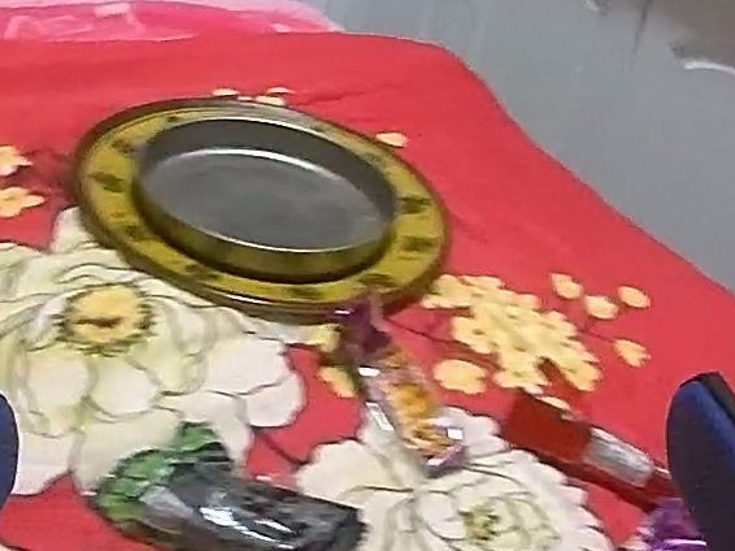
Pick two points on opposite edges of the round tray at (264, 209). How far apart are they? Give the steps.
Actual span: about 19.7 cm
Edge pixels: (83, 140), (437, 274)
Span in pixels = sqrt((437 - 83)^2 + (274 - 140)^2) = 379 px
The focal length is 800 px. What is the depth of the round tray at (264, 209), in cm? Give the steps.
Distance from the camera = focal length * actual span / span in pixels = 800 * 19.7 / 379 = 41.6 cm
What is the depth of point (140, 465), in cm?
24.2
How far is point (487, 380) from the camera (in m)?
0.339
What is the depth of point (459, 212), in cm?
44.8
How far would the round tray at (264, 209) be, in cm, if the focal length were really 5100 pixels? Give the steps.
Distance from the camera = focal length * actual span / span in pixels = 5100 * 19.7 / 379 = 265.1 cm
